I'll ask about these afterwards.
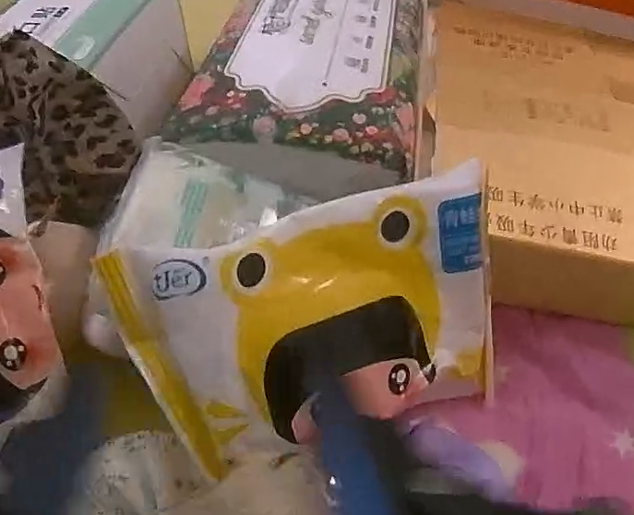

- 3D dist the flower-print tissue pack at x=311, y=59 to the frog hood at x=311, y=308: 0.10 meters.
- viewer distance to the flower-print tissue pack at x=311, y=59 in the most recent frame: 0.19 meters.
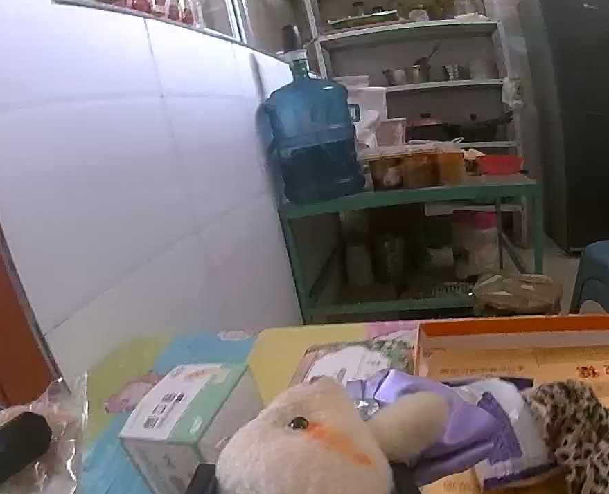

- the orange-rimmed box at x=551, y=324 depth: 0.34 meters.
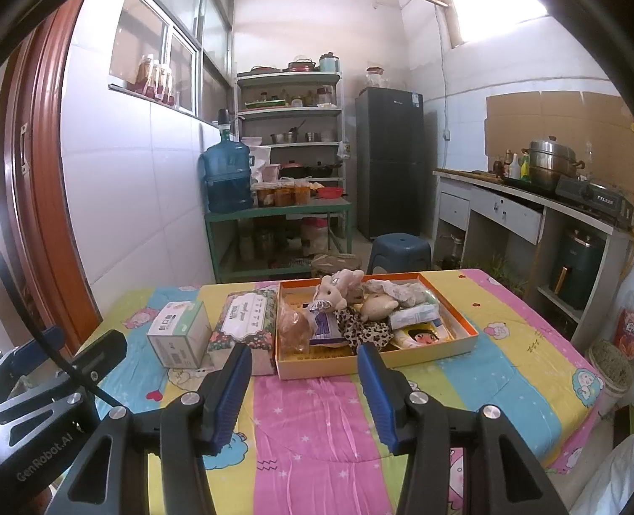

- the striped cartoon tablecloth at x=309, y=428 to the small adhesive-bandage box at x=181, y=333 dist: 0.20 meters.
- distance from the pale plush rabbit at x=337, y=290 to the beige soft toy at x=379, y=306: 0.07 meters.
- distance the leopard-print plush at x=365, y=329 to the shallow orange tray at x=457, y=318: 0.18 meters.
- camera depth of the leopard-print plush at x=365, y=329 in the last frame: 0.34 meters.
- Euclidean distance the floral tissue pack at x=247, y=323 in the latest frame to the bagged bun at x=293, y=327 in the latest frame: 0.06 meters.
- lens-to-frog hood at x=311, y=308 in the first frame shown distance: 0.14 meters.
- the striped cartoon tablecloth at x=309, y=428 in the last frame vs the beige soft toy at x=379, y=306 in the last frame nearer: The striped cartoon tablecloth.
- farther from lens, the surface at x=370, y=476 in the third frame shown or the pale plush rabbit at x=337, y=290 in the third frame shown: The pale plush rabbit at x=337, y=290 in the third frame shown.
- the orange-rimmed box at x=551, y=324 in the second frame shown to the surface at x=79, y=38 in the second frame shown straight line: 0.76 meters.
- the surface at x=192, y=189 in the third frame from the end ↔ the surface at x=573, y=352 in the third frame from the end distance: 0.14 meters.
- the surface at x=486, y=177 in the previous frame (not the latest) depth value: 1.32 meters.
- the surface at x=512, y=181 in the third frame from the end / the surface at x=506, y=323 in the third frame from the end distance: 0.07 meters.
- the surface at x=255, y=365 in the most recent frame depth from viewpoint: 0.31 meters.
